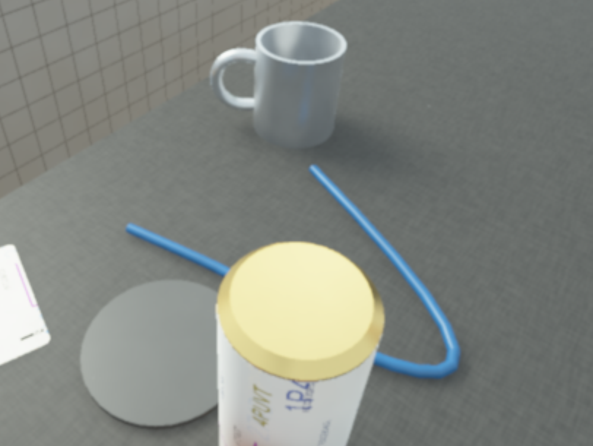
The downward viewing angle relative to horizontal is 45 degrees.
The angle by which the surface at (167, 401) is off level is 0 degrees.
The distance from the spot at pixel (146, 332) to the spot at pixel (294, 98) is 21 cm.
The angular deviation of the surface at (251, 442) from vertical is 0 degrees.
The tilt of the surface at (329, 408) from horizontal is 90 degrees.
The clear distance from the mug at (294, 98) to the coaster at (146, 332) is 16 cm.
